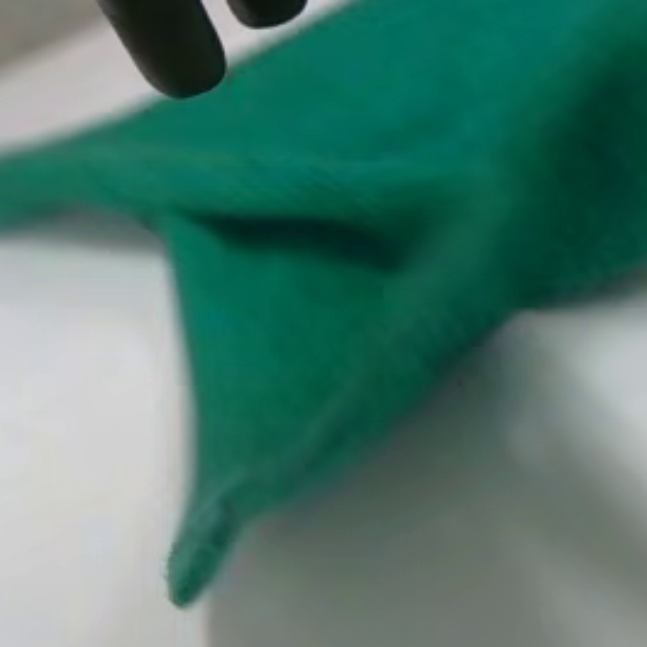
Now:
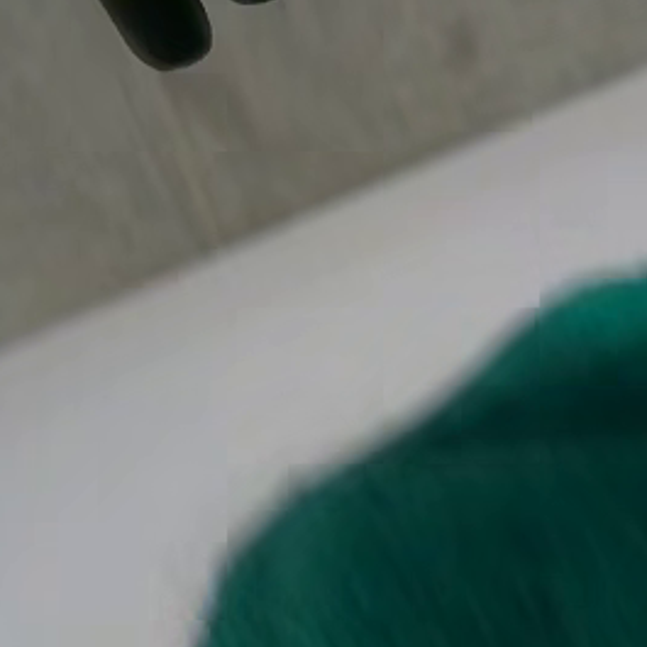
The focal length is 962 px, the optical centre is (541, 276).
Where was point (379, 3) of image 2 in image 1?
out of view
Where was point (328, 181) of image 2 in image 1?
out of view
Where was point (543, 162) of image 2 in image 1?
out of view
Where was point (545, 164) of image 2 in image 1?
out of view
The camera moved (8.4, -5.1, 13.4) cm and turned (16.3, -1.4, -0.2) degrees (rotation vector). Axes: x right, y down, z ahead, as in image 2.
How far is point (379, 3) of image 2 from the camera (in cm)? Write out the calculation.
Match in image 1: out of view, so can't triangulate
Estimated depth ≈ 65.2 cm
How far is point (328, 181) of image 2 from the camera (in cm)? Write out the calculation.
Match in image 1: out of view, so can't triangulate
Estimated depth ≈ 65.7 cm
